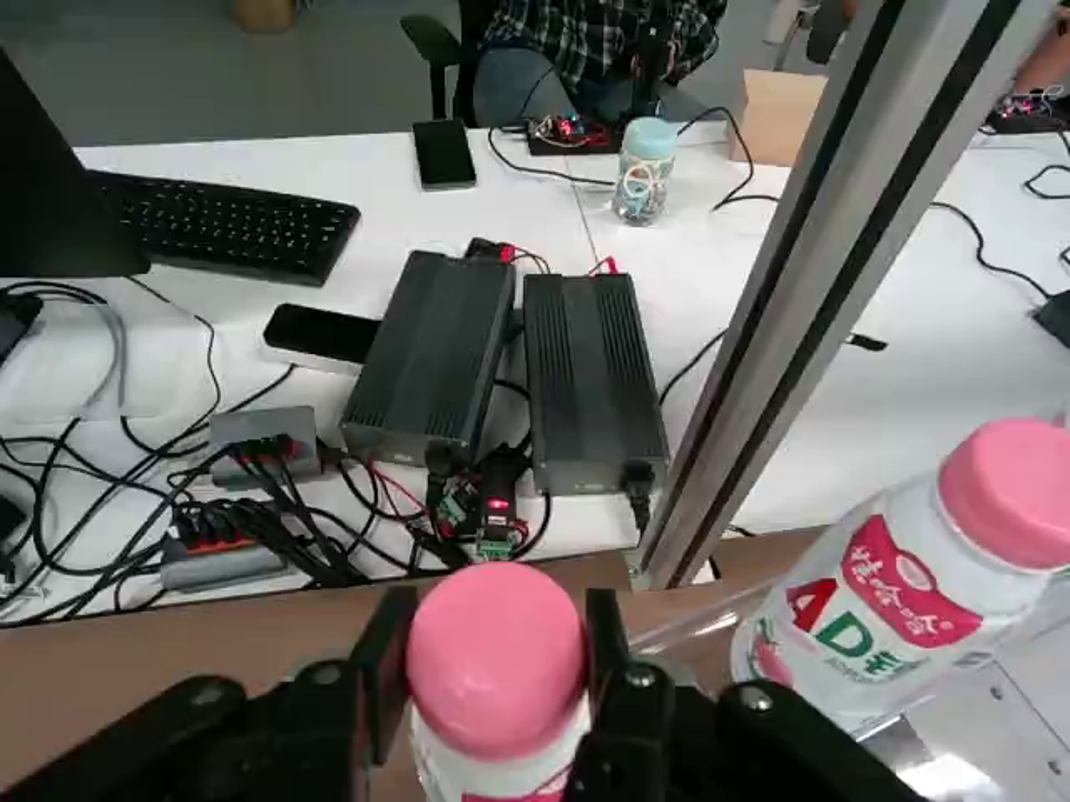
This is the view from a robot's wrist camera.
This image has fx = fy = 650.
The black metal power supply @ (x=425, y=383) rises 2.4 in from the table.
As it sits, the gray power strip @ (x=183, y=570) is 1.0 in tall.
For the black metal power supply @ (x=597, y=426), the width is 4.8 in.
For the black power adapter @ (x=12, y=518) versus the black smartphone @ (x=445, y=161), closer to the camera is the black power adapter.
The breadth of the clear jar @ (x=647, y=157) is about 2.4 in.
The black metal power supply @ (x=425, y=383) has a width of 4.8 in.
